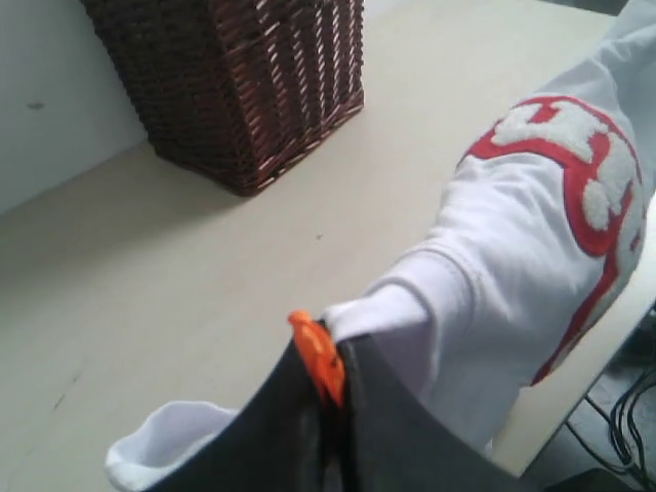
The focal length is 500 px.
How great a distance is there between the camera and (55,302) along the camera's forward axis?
58.5 centimetres

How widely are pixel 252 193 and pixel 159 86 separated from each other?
0.175 meters

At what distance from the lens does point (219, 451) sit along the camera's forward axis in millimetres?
67

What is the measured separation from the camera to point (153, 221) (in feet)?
2.185

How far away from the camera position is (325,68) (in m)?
0.684

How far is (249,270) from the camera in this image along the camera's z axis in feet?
1.905

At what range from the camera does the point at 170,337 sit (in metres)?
0.528

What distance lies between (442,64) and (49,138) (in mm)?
626

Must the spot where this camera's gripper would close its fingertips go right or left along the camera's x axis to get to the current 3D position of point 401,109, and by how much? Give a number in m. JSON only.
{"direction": "right", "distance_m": 0.115}

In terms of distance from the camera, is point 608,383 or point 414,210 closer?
point 414,210

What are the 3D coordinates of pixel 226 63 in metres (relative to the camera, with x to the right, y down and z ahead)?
(-0.107, -0.172, 0.542)

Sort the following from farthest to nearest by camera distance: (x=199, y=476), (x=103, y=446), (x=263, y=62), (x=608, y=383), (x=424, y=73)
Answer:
(x=608, y=383)
(x=424, y=73)
(x=263, y=62)
(x=103, y=446)
(x=199, y=476)

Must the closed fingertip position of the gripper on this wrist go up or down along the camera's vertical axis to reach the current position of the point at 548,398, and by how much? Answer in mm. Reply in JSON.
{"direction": "down", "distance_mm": 117}

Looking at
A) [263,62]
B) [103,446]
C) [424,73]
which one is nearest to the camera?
[103,446]

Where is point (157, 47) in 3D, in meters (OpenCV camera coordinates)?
(-0.191, -0.199, 0.577)

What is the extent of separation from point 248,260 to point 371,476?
0.539m

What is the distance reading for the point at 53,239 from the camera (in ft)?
2.185

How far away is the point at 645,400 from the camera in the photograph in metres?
1.127

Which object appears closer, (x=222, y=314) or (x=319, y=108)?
(x=222, y=314)

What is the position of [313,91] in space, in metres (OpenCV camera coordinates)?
(-0.018, -0.178, 0.682)

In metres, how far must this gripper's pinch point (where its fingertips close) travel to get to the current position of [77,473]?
0.427

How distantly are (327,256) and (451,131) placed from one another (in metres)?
0.284

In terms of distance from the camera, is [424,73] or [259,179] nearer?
[259,179]

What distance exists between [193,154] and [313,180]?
17.2cm

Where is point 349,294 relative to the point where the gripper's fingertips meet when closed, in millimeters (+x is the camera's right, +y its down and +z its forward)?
(23, 44, 417)

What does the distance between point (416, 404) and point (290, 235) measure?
53.6 centimetres

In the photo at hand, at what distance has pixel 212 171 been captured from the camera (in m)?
0.696
